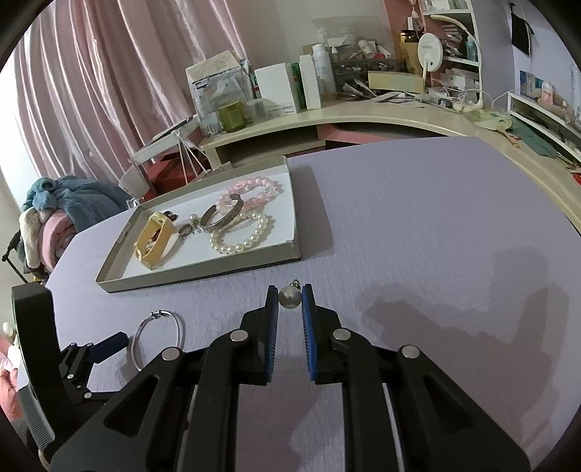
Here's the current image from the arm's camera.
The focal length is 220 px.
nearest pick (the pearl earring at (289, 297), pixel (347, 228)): pearl earring at (289, 297)
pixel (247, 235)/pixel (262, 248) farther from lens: pixel (247, 235)
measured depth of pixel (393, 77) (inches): 24
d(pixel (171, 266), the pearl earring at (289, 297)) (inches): 8
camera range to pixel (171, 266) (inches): 10
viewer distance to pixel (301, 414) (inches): 5
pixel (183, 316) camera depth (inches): 8
